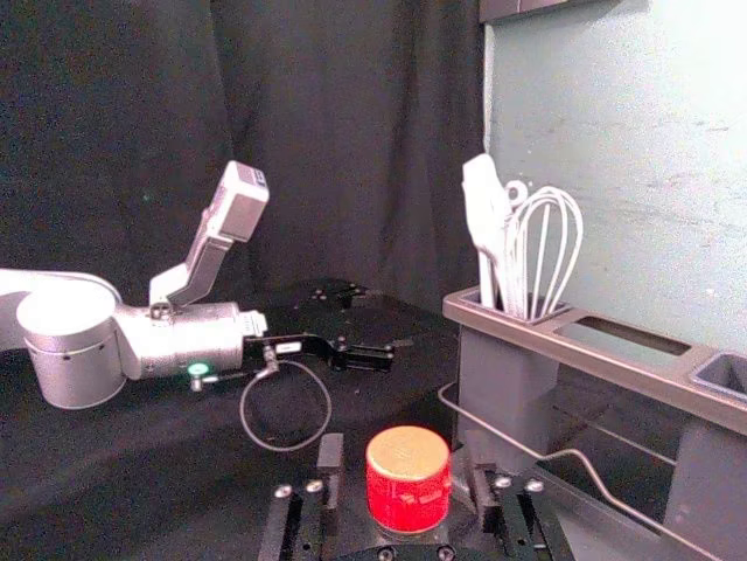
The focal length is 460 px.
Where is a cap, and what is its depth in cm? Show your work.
Pixel: (409, 479)
Edge pixels: (408, 426), (408, 534)
Size in pixels = 534 - 426 = 108 px
Real size ~ 3.2 cm
Distance = focal length * real size / size in pixels = 460 * 3.2 / 108 = 13.6 cm
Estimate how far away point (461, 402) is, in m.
0.355
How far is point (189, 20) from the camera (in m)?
0.662
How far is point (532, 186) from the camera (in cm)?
87.9
